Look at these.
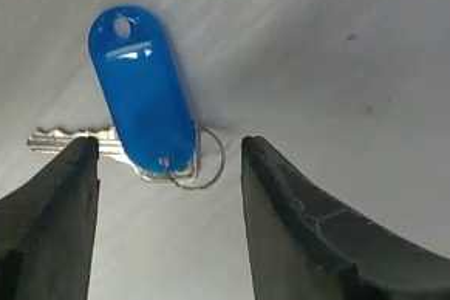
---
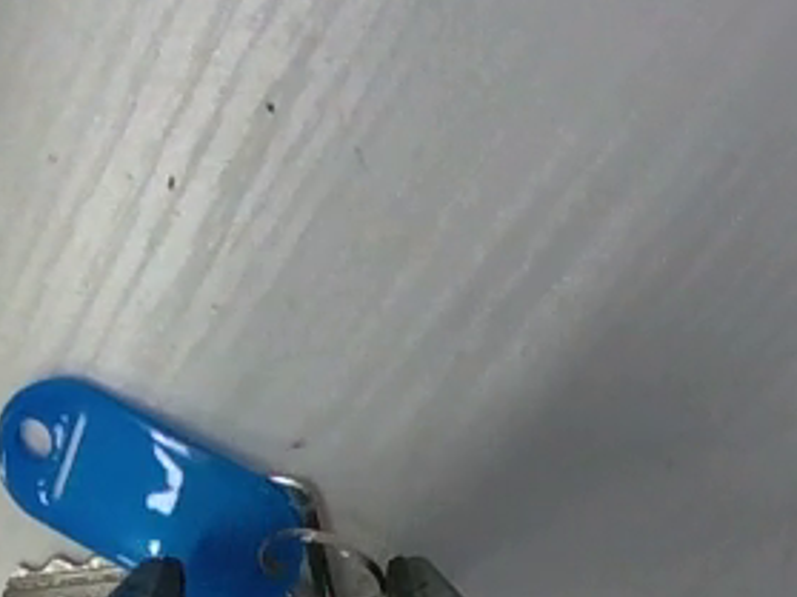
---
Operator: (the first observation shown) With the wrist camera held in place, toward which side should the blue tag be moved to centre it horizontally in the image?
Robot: right
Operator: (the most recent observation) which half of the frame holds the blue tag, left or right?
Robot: left
